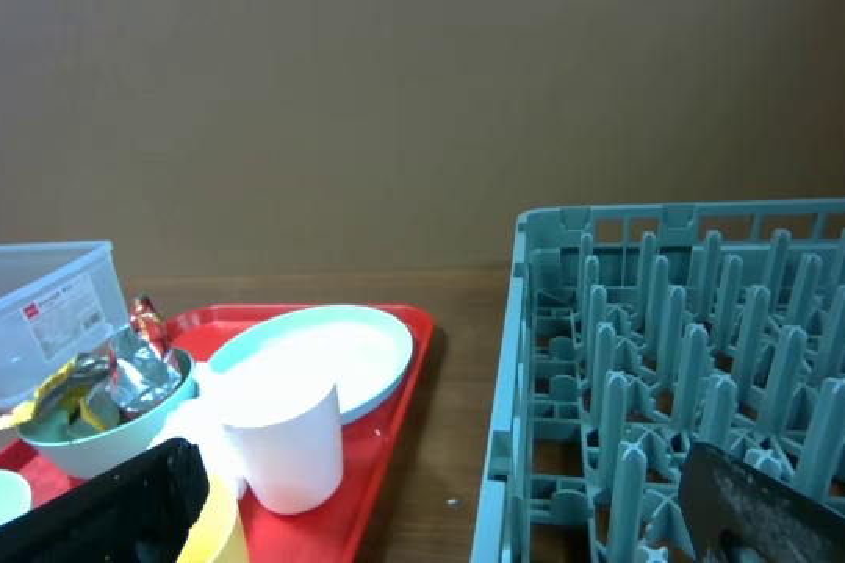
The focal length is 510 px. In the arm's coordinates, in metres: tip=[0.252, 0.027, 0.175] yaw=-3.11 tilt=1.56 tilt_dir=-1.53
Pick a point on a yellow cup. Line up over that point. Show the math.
Yellow cup: at (212, 538)
Spot straight below the gripper: below the image
Error right in the image ≈ -0.108 m
Error up in the image ≈ 0.076 m
Image right, in the arm's axes = (cos(yaw), sin(yaw)) = (cos(-3.11), sin(-3.11)) = (-1.000, -0.032)
Image up, in the arm's axes = (-sin(yaw), cos(yaw)) = (0.032, -1.000)
Move = error right × image right + error up × image up = -0.108 × (-1.000, -0.032) + 0.076 × (0.032, -1.000) = (0.110, -0.073) m
Goal = tip + move = (0.252, 0.027) + (0.110, -0.073) = (0.362, -0.046) m
Distance to move = √(0.110² + (-0.073)²) = 0.132 m
Lined up before the move (within 0.02 m)? 0.132 ≥ 0.02, so no
